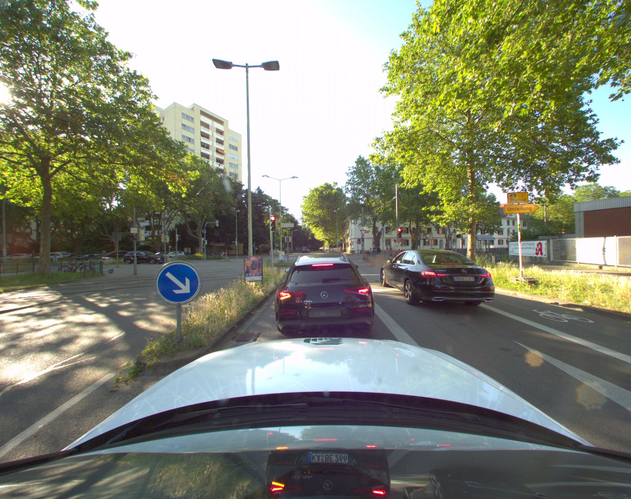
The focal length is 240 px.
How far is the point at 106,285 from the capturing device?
11.5 metres

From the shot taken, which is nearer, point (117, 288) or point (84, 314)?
point (84, 314)

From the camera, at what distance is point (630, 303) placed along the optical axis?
5.31 metres

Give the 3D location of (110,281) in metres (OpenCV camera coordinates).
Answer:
(-11.89, 1.84, 13.42)

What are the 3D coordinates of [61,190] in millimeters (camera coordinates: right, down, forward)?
(-17821, -3898, 16289)

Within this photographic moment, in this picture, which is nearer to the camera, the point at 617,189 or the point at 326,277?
the point at 326,277

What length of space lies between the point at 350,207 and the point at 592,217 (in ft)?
100.0

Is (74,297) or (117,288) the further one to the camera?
(117,288)

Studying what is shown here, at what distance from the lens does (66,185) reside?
1543 centimetres

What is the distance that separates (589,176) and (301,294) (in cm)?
1687

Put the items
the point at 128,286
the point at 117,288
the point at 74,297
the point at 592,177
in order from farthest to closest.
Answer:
the point at 592,177 > the point at 128,286 > the point at 117,288 > the point at 74,297

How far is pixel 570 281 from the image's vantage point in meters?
8.10

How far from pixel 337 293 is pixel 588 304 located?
6.72 metres

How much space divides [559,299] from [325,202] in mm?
57545

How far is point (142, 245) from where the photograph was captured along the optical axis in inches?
2481

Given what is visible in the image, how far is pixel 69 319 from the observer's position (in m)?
5.76

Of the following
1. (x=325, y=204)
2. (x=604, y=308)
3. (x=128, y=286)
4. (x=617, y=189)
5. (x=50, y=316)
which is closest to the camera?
(x=604, y=308)

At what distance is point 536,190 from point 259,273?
18.7 m

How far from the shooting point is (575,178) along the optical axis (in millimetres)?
14486

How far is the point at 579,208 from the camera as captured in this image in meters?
20.4

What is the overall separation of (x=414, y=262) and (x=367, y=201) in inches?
1500

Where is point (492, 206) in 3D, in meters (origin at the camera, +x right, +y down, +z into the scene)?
(9.69, -2.30, 13.29)

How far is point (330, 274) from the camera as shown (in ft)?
13.1
